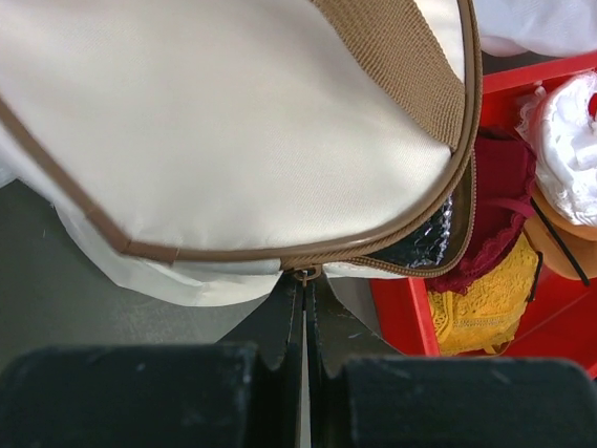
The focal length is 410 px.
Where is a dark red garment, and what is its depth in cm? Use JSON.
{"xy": [505, 158], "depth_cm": 30.1}
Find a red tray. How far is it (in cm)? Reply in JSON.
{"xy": [577, 322], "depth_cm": 44.9}
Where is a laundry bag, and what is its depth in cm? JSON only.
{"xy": [226, 130], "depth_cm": 11.6}
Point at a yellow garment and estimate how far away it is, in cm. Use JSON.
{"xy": [480, 319], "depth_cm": 35.4}
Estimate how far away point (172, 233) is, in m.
0.112
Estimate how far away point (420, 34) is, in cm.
13.0
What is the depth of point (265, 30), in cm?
11.7
